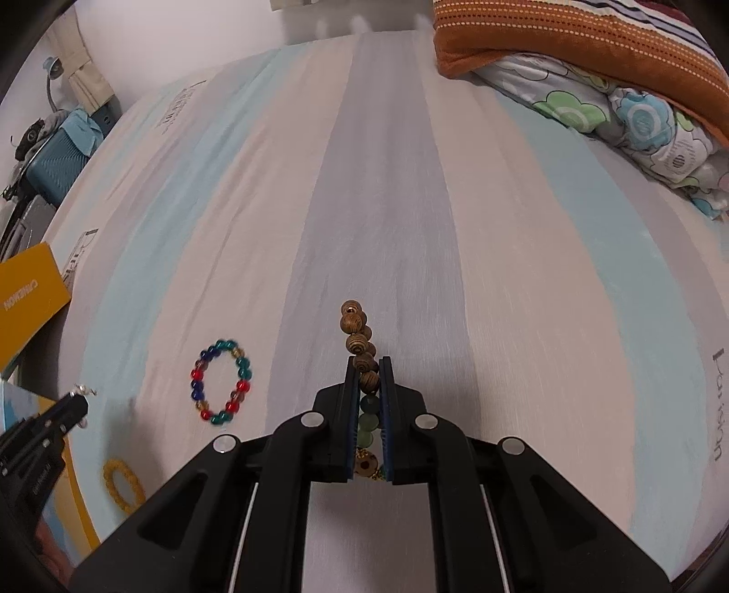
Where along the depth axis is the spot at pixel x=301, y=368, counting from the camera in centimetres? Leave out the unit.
19.6

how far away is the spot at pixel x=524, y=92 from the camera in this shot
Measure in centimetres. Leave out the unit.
36.6

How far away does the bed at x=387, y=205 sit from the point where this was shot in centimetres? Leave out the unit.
26.7

